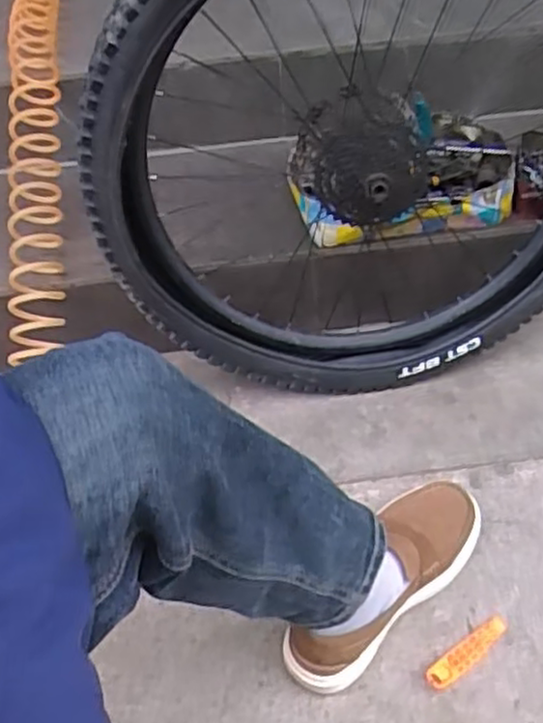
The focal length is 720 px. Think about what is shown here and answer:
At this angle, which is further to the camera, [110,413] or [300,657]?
[300,657]

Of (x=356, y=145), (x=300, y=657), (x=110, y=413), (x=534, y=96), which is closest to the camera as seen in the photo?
(x=110, y=413)

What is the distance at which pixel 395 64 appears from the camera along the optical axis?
41.66 inches

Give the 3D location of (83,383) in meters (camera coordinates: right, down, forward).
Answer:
(-0.099, 0.012, 0.381)

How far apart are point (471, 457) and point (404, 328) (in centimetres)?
20.5

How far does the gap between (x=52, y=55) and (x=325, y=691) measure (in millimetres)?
941

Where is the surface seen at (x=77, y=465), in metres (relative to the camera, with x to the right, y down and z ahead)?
(-0.096, 0.051, 0.359)

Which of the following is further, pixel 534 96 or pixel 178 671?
pixel 534 96

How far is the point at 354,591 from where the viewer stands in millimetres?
639

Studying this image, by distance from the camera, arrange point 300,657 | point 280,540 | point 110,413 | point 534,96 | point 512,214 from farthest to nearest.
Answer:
point 534,96
point 512,214
point 300,657
point 280,540
point 110,413

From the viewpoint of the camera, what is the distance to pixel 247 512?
494mm

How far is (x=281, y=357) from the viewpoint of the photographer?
970 mm

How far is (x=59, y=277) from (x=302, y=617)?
22.47 inches

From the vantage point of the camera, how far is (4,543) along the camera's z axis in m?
0.287

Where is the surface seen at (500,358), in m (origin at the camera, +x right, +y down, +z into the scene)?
(0.324, -0.004, 1.003)

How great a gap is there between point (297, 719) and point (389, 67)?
881 millimetres

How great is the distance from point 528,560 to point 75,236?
71.2 centimetres

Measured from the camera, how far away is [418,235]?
37.51 inches

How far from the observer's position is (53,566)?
0.291 meters

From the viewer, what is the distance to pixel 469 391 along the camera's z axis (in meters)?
0.967

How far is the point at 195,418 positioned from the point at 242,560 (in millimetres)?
130

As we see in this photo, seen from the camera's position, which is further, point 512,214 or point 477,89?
point 477,89

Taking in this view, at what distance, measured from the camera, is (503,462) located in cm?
88.6
